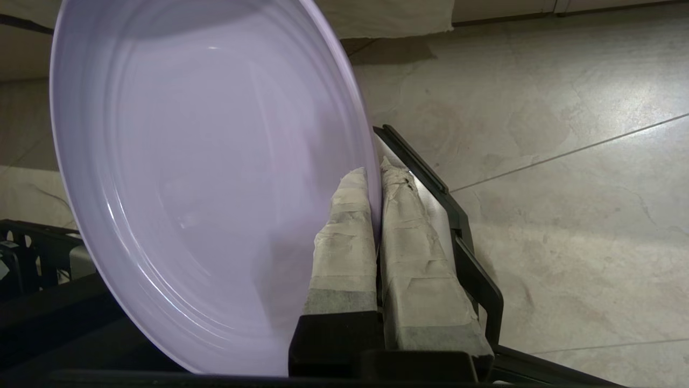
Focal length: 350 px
> What's the camera depth reading for the lilac plate at pixel (204, 177)? Reply in plain English.
192mm, roughly.
> Estimate the distance between the camera and the spot at pixel (123, 214). Reply in plain English.
210mm.
> What is the depth value of the spot at pixel (138, 167)? Reply in plain English.
204mm from the camera.
> depth from camera for the spot at pixel (475, 145)
Reply in plain English.
Approximately 631mm.
